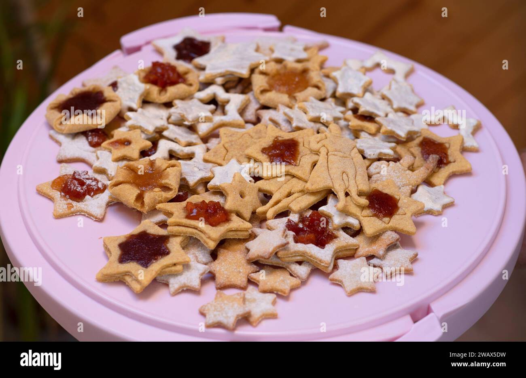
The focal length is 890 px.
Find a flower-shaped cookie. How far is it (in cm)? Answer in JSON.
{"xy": [141, 256], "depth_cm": 53.5}
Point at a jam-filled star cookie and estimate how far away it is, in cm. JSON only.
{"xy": [205, 220], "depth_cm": 54.6}
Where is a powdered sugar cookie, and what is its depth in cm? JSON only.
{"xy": [433, 198], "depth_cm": 58.2}
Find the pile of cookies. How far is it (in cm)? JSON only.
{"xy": [251, 168], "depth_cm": 58.6}
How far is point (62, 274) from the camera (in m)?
0.540
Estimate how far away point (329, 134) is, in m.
0.605
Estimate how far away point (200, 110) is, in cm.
63.2
